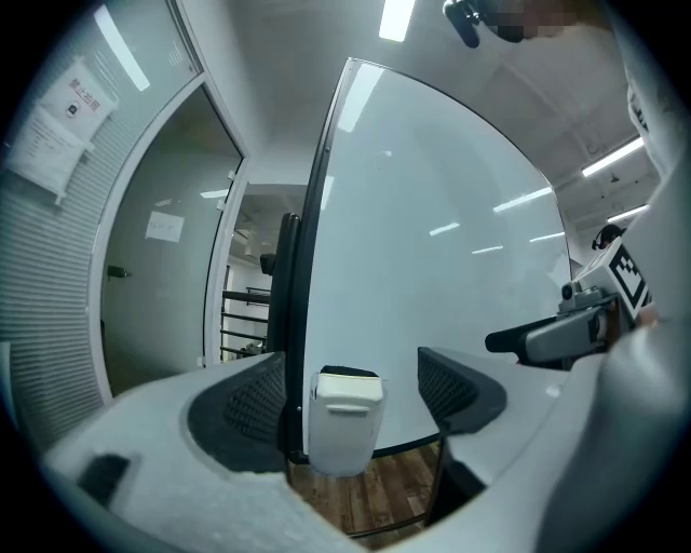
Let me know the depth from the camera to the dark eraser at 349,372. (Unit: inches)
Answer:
5.2
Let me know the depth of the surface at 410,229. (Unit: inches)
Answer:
8.2
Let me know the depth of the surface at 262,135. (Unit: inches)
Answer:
53.2
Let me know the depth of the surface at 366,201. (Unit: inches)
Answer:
7.8
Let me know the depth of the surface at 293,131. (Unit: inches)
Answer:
58.9
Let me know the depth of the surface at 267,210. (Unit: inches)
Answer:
111.5
